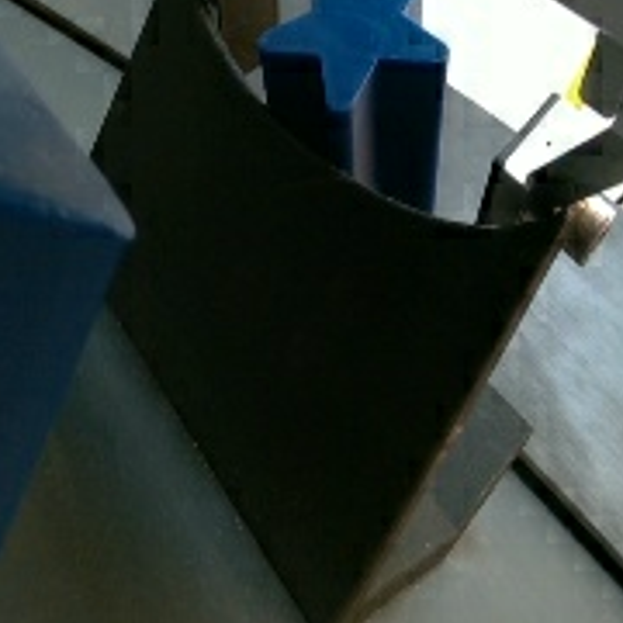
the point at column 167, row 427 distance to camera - 12.5 cm
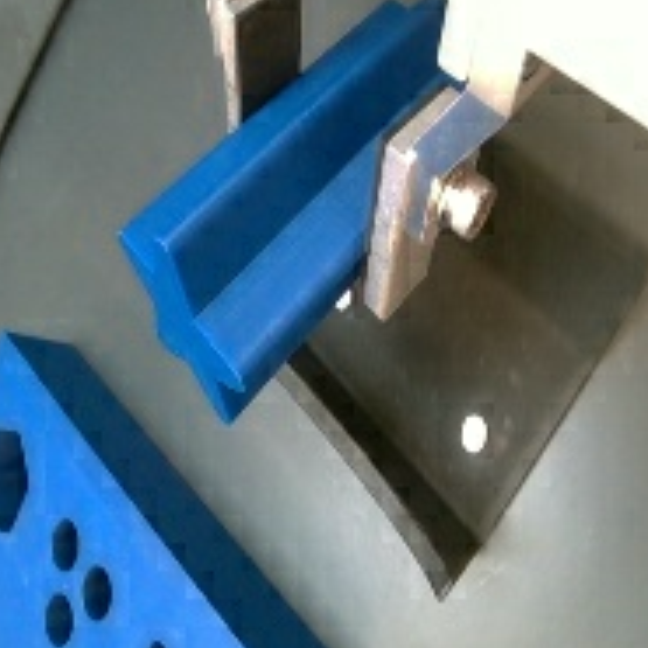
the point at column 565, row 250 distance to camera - 22.9 cm
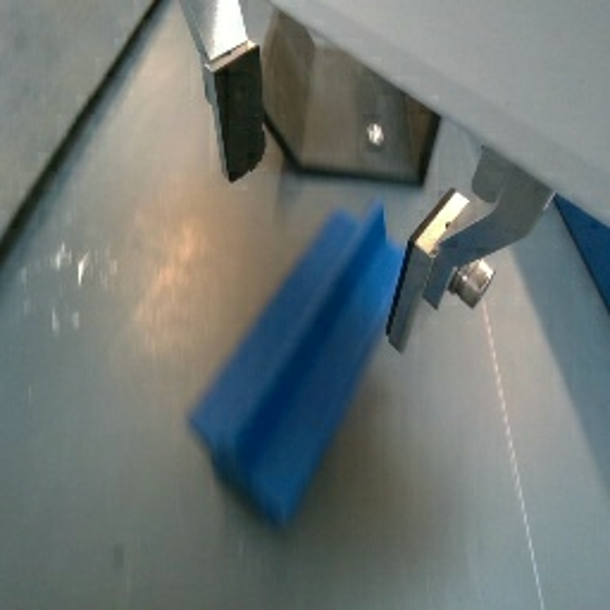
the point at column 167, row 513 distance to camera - 13.8 cm
